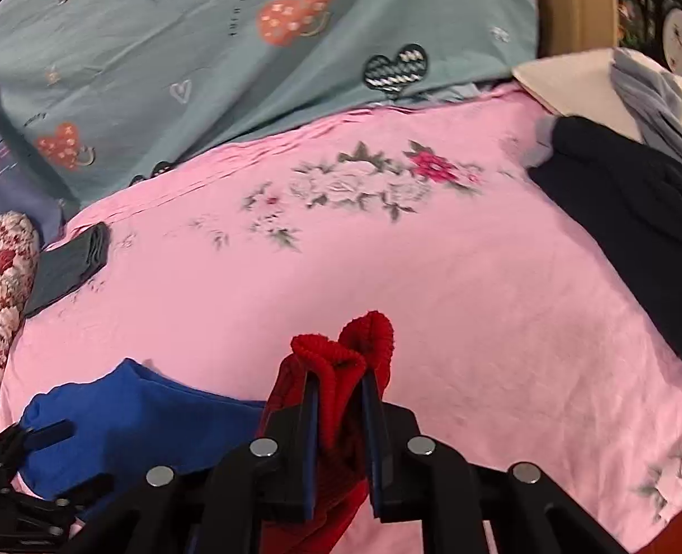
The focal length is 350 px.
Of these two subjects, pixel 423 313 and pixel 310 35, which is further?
pixel 310 35

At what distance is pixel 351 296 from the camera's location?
0.376 meters

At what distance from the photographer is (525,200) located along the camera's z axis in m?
0.439

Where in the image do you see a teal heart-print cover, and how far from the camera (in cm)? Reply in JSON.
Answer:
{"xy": [236, 40], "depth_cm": 50.5}

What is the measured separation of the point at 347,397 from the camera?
0.099 m

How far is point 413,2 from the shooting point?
497mm

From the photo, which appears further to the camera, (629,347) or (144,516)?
(629,347)

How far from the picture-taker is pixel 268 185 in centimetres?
55.0

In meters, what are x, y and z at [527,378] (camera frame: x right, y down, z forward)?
(0.170, 0.091, 0.271)

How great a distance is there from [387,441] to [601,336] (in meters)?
0.329

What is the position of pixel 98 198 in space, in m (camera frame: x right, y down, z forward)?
(-0.615, -0.208, 0.702)

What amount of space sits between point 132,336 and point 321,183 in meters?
0.364

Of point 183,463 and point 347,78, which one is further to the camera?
point 347,78

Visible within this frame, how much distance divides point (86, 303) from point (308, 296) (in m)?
0.436

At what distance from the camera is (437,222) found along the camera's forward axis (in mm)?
424

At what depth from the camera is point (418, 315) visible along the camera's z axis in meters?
0.342

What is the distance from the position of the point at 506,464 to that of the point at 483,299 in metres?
0.173

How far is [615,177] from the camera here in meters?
0.341

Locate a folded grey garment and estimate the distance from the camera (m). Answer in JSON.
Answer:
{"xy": [67, 270], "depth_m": 0.536}
